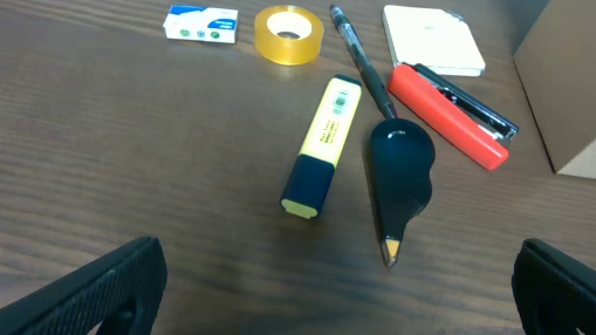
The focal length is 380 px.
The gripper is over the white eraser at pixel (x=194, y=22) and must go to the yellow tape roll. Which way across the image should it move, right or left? right
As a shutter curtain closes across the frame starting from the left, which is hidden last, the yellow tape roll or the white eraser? the yellow tape roll
